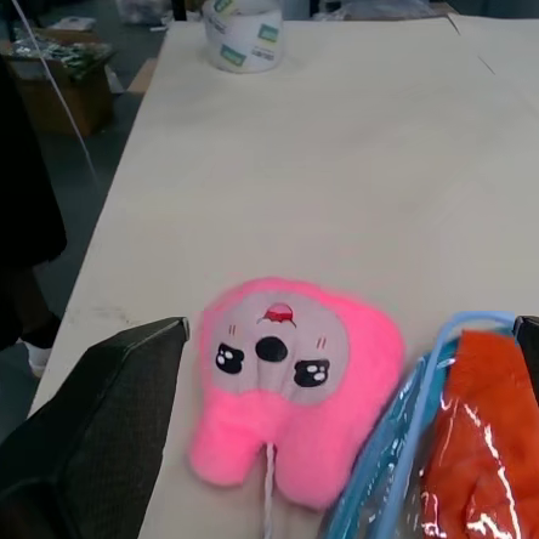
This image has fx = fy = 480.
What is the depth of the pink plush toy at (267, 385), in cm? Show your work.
Physical span ≈ 7.9 cm
Opposite edges: (200, 369), (378, 412)
Apparent span = sqrt((378 - 200)^2 + (412 - 369)^2) = 183 px
Depth = focal length * physical span / apparent span = 480 * 7.9 / 183 = 20.7 cm
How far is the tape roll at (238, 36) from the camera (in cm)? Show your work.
Physical span ≈ 8.4 cm
Opposite edges: (206, 36), (282, 36)
Apparent span = 282 - 206 = 76 px
Depth = focal length * physical span / apparent span = 480 * 8.4 / 76 = 53.1 cm
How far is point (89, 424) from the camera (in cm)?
6.1
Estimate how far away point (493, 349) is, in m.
0.223
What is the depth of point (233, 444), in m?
0.198
